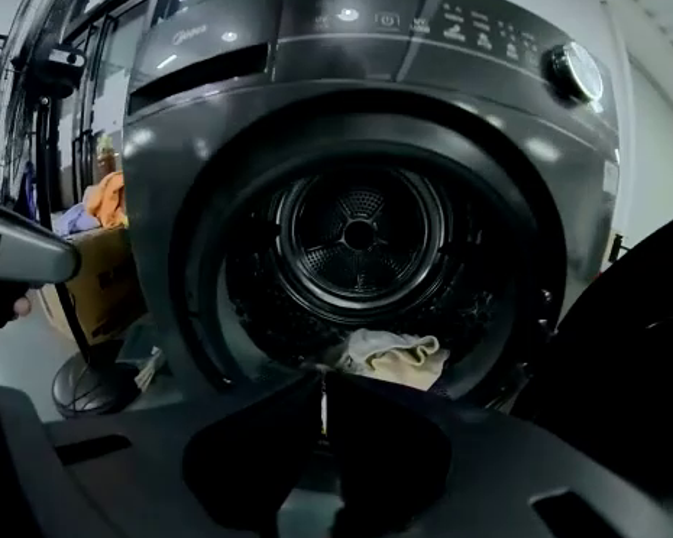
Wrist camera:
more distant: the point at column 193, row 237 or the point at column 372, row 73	The point at column 193, row 237.
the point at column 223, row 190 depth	18.2 cm.
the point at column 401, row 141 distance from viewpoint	15.9 cm.
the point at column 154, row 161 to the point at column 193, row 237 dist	9.7 cm.
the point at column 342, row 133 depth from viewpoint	15.9 cm.
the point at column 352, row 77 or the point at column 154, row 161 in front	The point at column 352, row 77.
